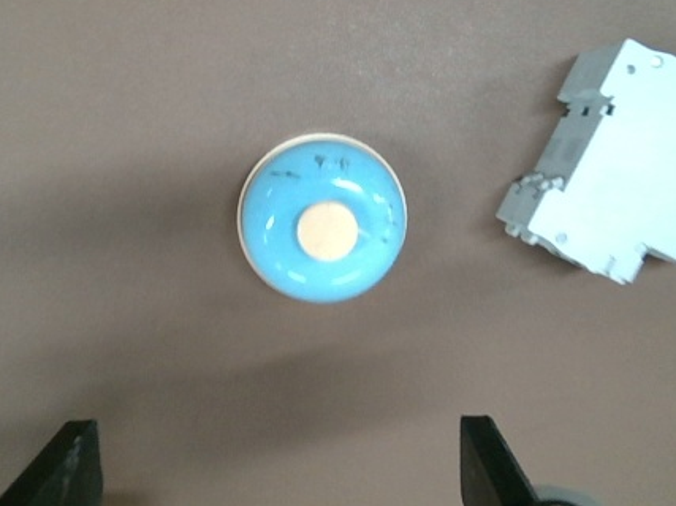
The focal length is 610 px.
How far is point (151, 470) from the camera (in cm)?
24.9
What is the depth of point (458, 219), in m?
0.24
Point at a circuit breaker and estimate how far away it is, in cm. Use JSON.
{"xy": [634, 184], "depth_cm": 21.0}
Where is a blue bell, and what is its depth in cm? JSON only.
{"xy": [323, 220], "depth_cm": 20.0}
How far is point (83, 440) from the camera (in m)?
0.14
